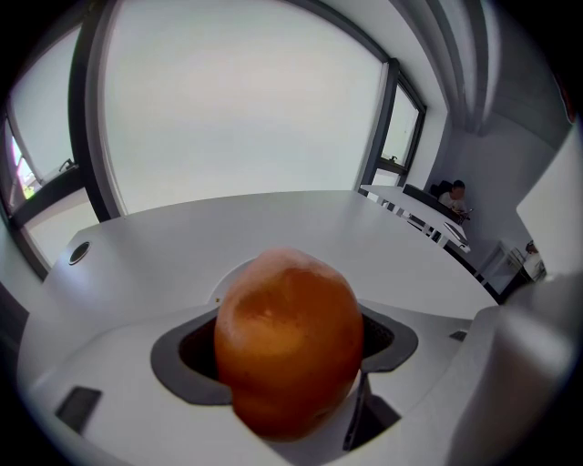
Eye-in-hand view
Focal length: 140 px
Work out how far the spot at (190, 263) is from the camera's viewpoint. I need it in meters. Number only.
0.176
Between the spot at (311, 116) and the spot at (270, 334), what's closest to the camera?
spot at (270, 334)
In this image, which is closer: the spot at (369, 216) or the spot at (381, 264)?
spot at (381, 264)
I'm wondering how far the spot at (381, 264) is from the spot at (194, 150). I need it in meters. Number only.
0.742
